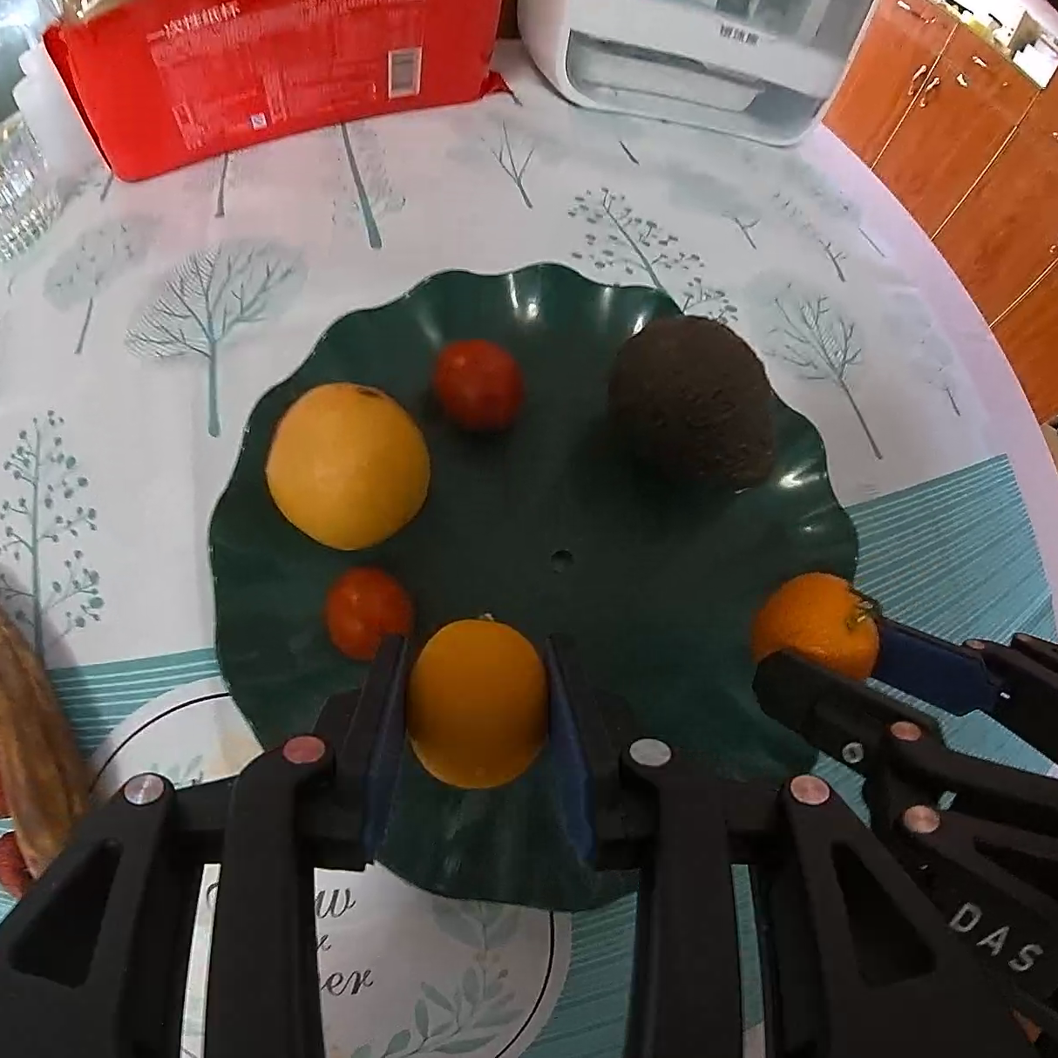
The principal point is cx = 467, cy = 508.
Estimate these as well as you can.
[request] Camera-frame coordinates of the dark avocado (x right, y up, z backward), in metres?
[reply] (0.075, 0.035, -0.164)
